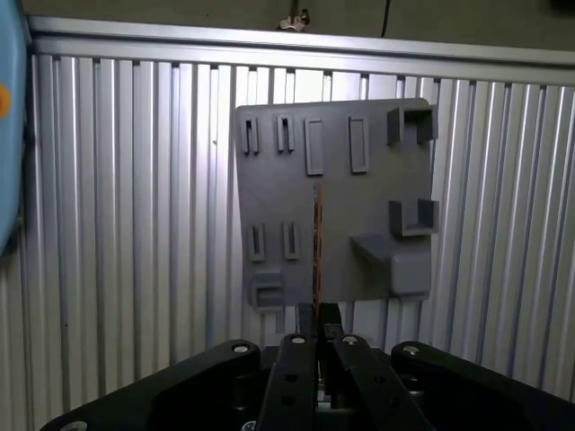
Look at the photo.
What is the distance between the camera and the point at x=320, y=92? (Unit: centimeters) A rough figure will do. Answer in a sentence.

The depth is 37 centimeters.

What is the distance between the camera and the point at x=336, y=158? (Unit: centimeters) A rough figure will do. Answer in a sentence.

The depth is 37 centimeters.

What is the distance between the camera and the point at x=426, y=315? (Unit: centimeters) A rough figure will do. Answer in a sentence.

The depth is 41 centimeters.

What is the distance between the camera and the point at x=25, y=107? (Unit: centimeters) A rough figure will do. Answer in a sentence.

The depth is 36 centimeters.

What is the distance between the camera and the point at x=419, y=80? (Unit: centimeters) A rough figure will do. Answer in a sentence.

The depth is 38 centimeters.

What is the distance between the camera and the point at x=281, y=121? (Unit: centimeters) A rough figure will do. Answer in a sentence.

The depth is 35 centimeters.

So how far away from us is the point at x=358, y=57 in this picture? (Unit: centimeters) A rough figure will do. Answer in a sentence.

The depth is 37 centimeters.

